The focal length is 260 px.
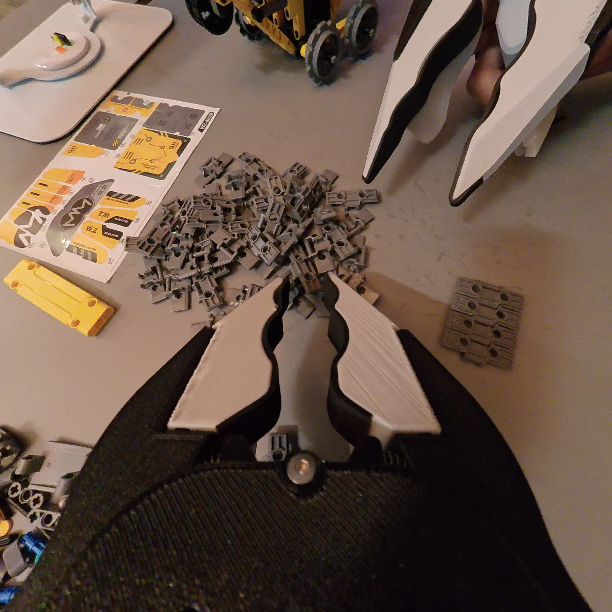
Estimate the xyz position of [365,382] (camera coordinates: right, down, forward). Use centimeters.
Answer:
(1.7, 2.2, 7.5)

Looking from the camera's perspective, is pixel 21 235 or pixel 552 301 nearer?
pixel 552 301

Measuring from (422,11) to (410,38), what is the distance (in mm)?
13

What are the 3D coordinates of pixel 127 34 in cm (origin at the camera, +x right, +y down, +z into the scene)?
(-20.4, -31.0, 29.4)

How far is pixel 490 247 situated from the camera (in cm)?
17.6

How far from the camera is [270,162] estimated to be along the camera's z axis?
21.8 cm

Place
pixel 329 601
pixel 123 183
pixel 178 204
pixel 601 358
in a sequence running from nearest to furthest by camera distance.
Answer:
pixel 329 601, pixel 601 358, pixel 178 204, pixel 123 183

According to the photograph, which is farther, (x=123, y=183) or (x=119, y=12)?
(x=119, y=12)

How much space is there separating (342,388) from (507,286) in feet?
0.51

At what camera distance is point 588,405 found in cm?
14.0

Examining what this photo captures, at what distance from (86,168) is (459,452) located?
1.087 feet

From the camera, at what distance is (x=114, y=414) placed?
0.518ft

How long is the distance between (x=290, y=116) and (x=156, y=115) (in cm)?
13.2

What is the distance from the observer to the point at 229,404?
0.225 ft

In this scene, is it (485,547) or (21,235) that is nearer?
(485,547)

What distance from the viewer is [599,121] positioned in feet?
0.67

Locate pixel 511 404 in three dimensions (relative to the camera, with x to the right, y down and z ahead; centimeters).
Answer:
(11.5, 5.5, 14.3)

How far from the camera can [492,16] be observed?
0.15m

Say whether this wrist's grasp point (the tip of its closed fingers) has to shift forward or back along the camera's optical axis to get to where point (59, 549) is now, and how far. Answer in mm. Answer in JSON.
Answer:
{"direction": "back", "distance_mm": 108}

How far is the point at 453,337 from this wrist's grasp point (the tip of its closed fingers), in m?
0.10

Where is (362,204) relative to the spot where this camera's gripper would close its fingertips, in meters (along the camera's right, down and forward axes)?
(0.043, -0.063, 0.043)

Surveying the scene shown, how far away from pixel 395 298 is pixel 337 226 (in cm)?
6.7

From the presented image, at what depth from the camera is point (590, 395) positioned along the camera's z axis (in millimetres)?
141

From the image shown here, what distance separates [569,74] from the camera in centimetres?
10.2

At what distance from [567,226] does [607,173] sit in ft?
0.20

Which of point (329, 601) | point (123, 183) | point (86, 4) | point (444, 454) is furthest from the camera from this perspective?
point (86, 4)

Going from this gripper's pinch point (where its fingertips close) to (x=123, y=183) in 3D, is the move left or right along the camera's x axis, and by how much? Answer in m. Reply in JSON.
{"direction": "left", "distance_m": 0.158}
